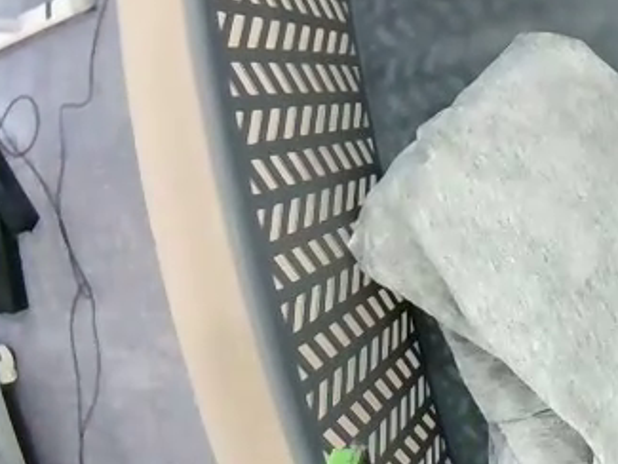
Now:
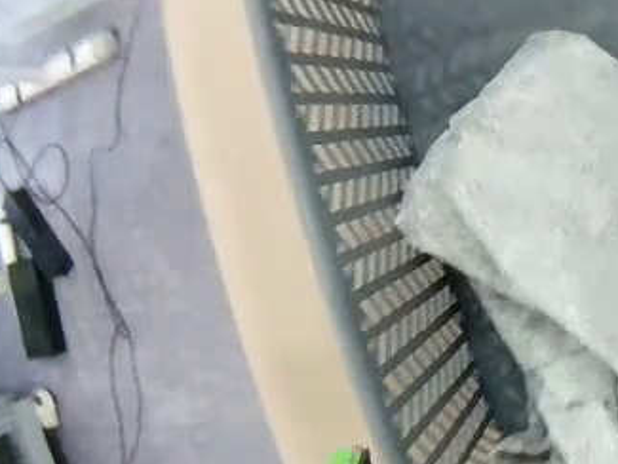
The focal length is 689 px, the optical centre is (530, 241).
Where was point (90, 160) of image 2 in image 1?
[61, 115]
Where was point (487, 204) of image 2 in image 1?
[453, 238]
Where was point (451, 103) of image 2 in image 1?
[424, 107]
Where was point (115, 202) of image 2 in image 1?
[83, 159]
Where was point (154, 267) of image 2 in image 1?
[120, 228]
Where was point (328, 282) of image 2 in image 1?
[261, 323]
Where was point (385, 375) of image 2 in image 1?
[326, 426]
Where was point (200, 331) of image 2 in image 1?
[163, 297]
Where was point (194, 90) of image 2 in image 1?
[142, 68]
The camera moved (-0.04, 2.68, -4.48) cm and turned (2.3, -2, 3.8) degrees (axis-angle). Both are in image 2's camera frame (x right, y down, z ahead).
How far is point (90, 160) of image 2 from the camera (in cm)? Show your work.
Match in image 1: (61, 115)
Lens distortion: too large to triangulate
Depth by eye ≈ 143.6 cm
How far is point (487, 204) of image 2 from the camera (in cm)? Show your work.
Match in image 1: (453, 238)
Lens distortion: small
With the camera's turn undone = (453, 238) rotated by (-2.3, 2, -3.8) degrees = (478, 270)
Parallax in y = 270 - 204 = 66 px
Pixels from centre = 270 - 241 = 29 px
Depth = (focal length * move down - pixels from centre * move ahead) / parallax = (689 * 2.68 - 29 * (-4.48)) / 66 = (1846.52 - (-129.92)) / 66 = 1976.44 / 66 = 29.9 cm
